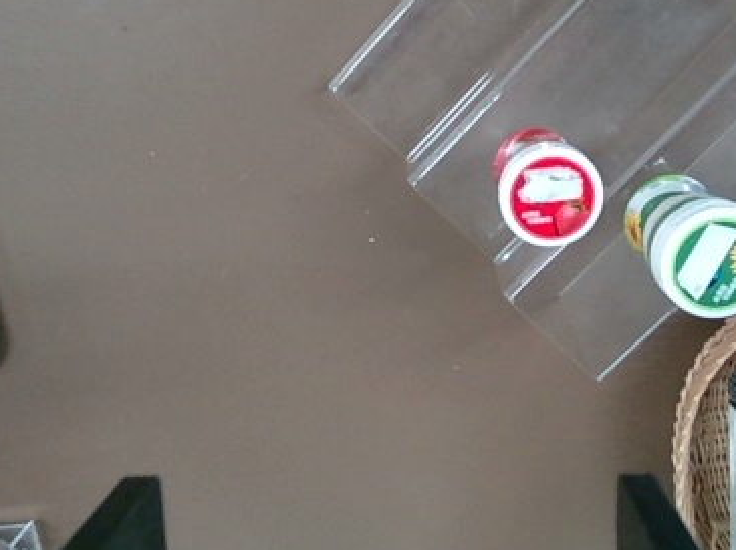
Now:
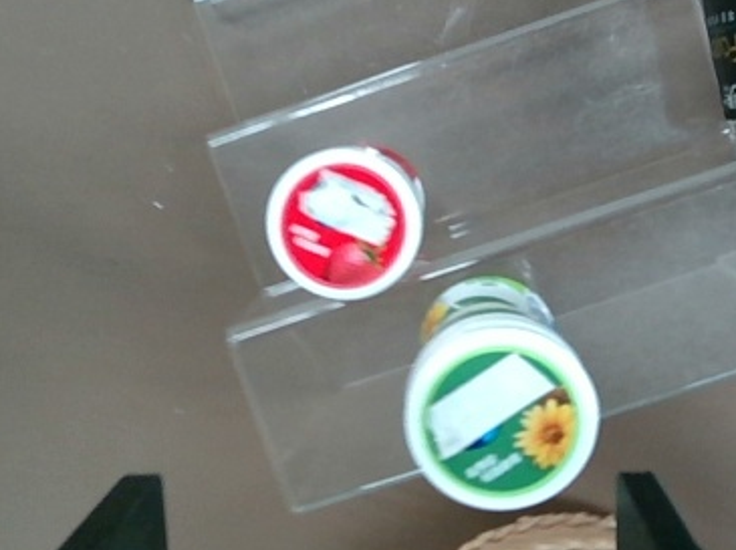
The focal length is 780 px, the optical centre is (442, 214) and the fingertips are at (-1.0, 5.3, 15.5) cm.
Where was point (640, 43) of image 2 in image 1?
out of view
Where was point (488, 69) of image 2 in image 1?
[569, 39]
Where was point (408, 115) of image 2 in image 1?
[532, 99]
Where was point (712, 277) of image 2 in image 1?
out of view
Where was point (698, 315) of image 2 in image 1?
out of view
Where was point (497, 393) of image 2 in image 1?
[710, 251]
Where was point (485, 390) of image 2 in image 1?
[703, 252]
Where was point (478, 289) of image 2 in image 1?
[651, 192]
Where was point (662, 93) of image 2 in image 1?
out of view
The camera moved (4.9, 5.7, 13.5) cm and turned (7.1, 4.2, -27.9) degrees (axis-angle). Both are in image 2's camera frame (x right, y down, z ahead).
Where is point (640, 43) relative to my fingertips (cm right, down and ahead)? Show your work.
Match in image 1: out of view, so can't triangulate
Estimated depth: about 35.0 cm
Right of the camera = (x - centre x) * depth / focal length = (640 - 442) * 35.0 / 780 = 8.9 cm
Down from the camera = (y - centre y) * depth / focal length = (43 - 214) * 35.0 / 780 = -7.7 cm
From the fingertips = (right, down, depth) - fingertips = (8.9, -7.7, 35.0) - (-1.0, 5.3, 15.5) = (9.9, -13.0, 19.5) cm
Is that point where the fingertips would close? no
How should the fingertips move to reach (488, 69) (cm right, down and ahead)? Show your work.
Match in image 1: (569, 39)
Lens distortion: small
Without the rotation = (569, 39) rotated by (-7.1, -4.2, 27.9) degrees = (554, 200)
Parallax in y = 200 - 69 = 131 px
Pixels from centre = 200 - 214 = -14 px
Depth = (focal length * move down - pixels from centre * move ahead) / parallax = (780 * 5.7 - (-14) * 13.5) / 131 = (4446 - (-189)) / 131 = 4635 / 131 = 35.4 cm
Right of the camera = (x - centre x) * depth / focal length = (488 - 442) * 35.4 / 780 = 2.1 cm
Down from the camera = (y - centre y) * depth / focal length = (69 - 214) * 35.4 / 780 = -6.6 cm
From the fingertips = (right, down, depth) - fingertips = (2.1, -6.6, 35.4) - (-1.0, 5.3, 15.5) = (3.1, -11.9, 19.9) cm
Is that point where the fingertips would close? no
